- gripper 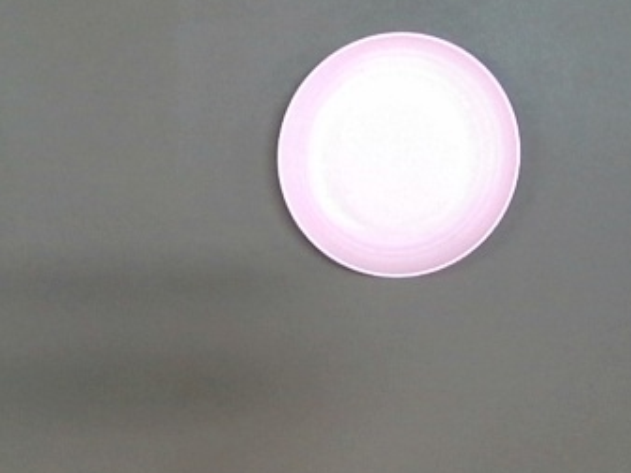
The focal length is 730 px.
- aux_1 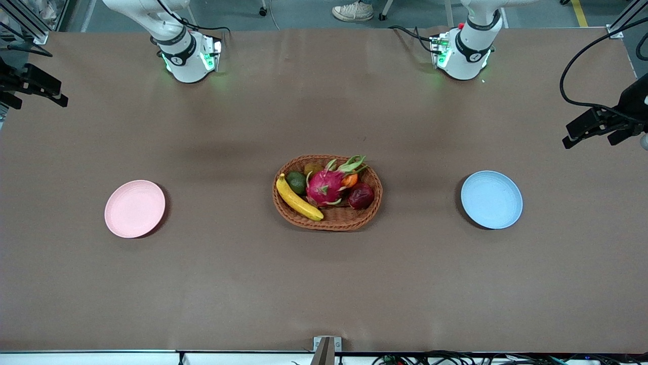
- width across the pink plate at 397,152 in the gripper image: 198 mm
